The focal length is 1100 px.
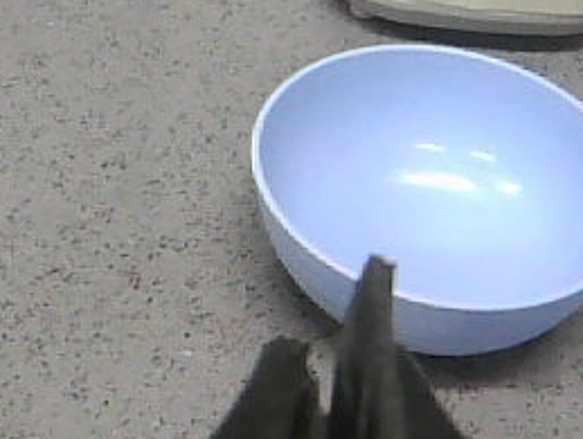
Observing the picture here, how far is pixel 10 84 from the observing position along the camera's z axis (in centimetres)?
46.9

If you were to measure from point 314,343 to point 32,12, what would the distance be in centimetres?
22.4

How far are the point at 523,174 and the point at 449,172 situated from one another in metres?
0.03

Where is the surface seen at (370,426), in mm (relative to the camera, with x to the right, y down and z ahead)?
(7, 18, 99)

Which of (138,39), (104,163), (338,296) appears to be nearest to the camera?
(338,296)

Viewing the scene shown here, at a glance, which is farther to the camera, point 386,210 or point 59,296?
point 386,210

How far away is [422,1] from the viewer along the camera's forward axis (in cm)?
49.6

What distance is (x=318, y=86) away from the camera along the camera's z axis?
40.6cm

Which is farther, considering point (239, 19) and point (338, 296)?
point (239, 19)

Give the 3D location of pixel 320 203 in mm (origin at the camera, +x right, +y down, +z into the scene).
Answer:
(11, -6, 408)

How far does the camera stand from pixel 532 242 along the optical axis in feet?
1.33

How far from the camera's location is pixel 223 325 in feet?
1.26

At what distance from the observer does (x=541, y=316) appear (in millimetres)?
339

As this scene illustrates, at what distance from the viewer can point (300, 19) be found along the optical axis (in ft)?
1.72

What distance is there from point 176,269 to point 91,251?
0.03m

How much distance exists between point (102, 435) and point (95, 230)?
0.09m

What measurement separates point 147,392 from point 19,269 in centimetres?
7.1

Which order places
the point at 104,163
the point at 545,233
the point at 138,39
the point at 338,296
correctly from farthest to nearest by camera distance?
the point at 138,39 > the point at 104,163 > the point at 545,233 > the point at 338,296

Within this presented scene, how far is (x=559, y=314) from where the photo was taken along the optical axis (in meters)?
0.35

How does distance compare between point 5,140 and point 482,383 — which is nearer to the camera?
point 482,383

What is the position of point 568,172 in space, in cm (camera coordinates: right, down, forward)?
(10.2, -1.7, 40.3)

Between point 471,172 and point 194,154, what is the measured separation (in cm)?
11.2

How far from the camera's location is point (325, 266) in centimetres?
33.6
